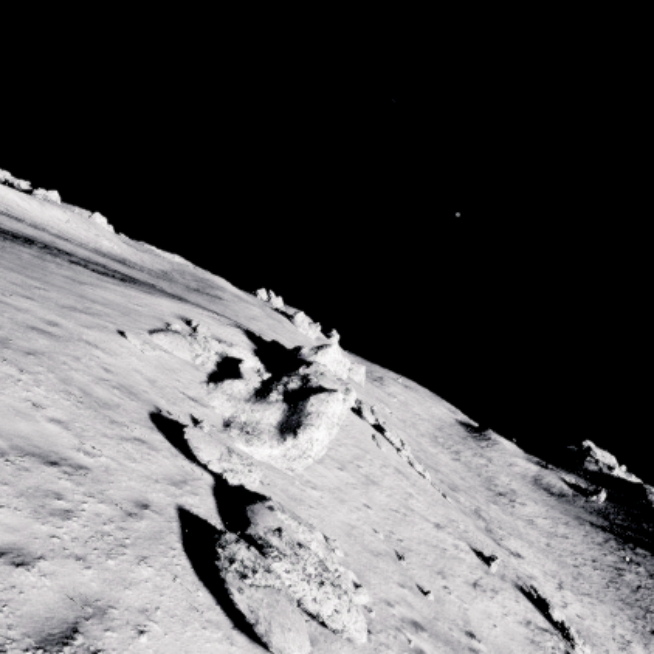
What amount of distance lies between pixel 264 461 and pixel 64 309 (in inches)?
253

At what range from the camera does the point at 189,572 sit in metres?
7.12

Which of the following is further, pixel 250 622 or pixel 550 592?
pixel 550 592

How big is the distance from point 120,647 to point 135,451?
417cm

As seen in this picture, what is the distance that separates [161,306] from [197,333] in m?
2.71

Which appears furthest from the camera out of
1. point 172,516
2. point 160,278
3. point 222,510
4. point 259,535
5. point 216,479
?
point 160,278

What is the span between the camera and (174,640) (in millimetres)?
5874

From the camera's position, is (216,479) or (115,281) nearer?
(216,479)

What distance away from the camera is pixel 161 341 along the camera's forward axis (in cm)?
1522

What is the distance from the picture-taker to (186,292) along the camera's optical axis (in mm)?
46643

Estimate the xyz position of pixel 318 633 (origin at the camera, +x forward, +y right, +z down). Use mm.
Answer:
(8091, -67, 4641)

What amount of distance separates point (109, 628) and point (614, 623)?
35.2m

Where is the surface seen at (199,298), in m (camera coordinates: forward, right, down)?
(46.37, -11.28, -2.77)

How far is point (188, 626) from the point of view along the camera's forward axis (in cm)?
621

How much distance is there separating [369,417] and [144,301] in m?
11.6

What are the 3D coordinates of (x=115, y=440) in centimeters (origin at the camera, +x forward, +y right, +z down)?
(905, -351, 188)

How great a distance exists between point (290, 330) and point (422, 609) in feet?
180

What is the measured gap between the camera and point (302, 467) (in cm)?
1415

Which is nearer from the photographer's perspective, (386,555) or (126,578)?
(126,578)

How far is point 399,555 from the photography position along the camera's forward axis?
14784 mm

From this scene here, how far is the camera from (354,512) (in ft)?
49.6

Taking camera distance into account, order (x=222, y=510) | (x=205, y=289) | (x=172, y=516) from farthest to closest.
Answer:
(x=205, y=289) > (x=222, y=510) > (x=172, y=516)

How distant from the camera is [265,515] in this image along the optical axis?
9117 mm
